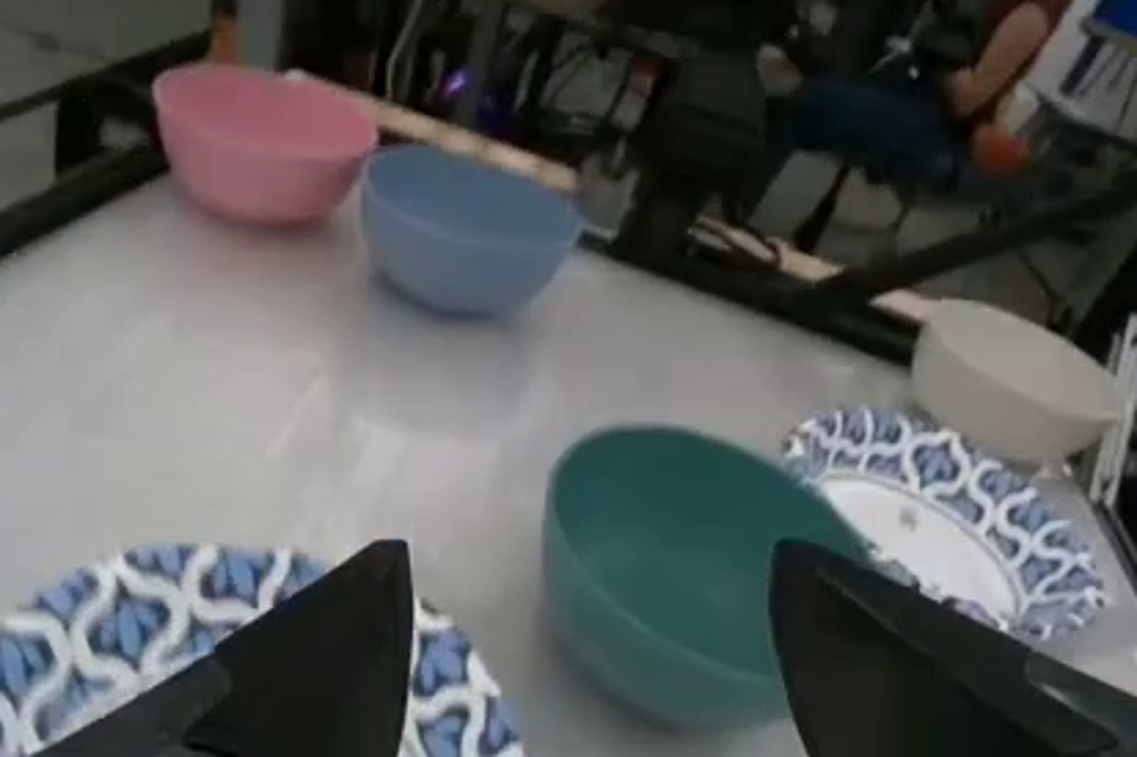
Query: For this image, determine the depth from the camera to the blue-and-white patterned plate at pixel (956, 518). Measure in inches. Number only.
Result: 23.5
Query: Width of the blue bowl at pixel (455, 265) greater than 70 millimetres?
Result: yes
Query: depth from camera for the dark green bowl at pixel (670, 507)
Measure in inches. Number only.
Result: 17.9
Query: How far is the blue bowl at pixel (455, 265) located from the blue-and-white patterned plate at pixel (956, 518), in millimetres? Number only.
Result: 375
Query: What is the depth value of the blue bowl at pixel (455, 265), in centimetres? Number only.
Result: 58.2
